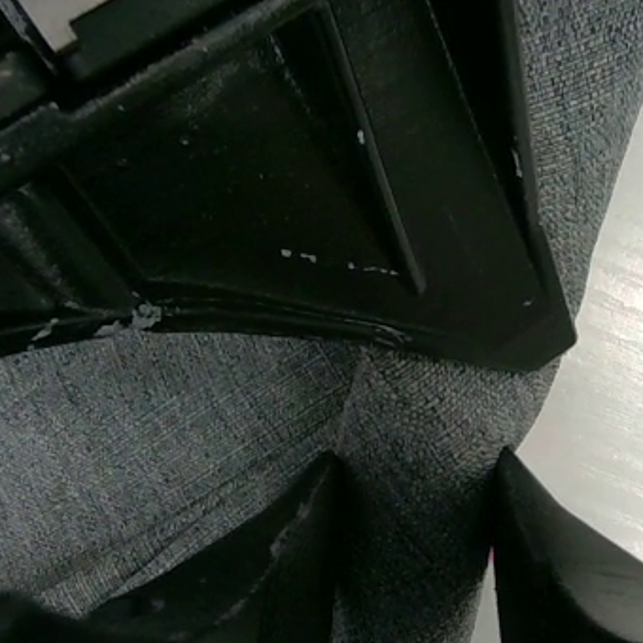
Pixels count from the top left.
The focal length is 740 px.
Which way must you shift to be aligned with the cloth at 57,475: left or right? left
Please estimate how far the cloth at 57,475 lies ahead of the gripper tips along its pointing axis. approximately 1.2 cm
